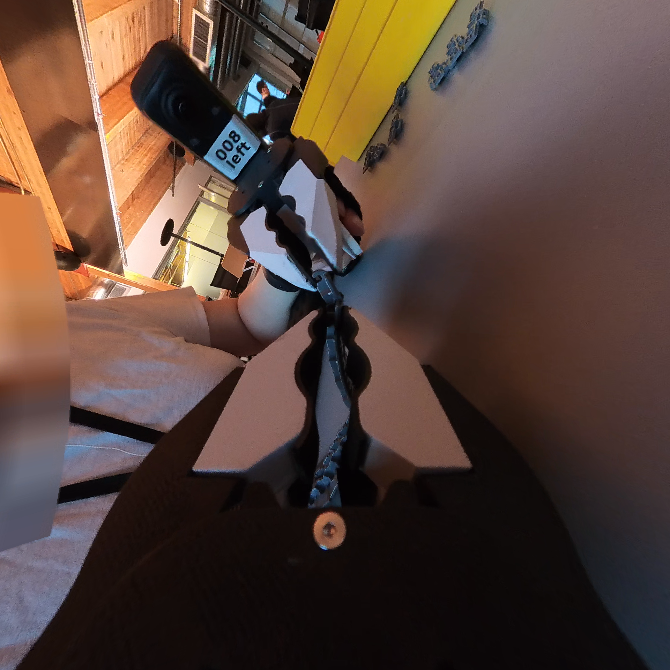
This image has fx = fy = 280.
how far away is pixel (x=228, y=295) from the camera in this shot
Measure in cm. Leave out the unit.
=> 376.6
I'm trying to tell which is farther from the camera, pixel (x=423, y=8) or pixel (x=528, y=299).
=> pixel (x=423, y=8)
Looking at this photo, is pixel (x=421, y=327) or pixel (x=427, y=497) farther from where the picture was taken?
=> pixel (x=421, y=327)
